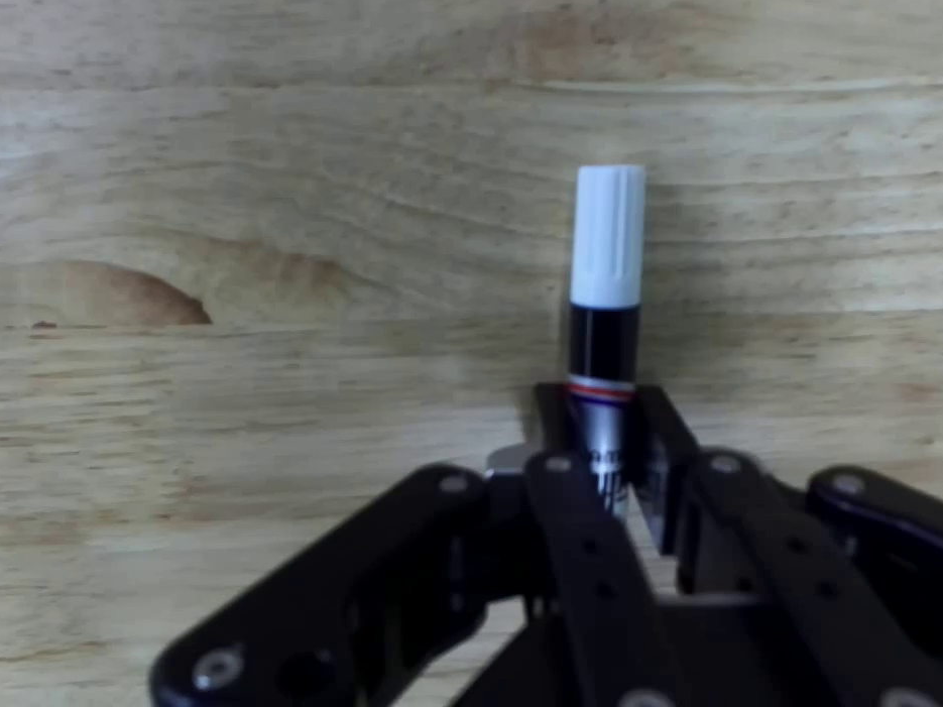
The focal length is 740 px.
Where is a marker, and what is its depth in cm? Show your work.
Position in the image: (611, 184)
Opposite edges: (569, 337), (636, 342)
Size in the image = √((636 - 569)² + (342 - 337)²) = 67 px
Physical size ≈ 1.4 cm
Depth = focal length × physical size / size in the image = 740 × 1.4 / 67 = 15.5 cm
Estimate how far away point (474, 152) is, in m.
0.157
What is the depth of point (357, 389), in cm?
17.4
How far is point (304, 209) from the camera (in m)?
0.161
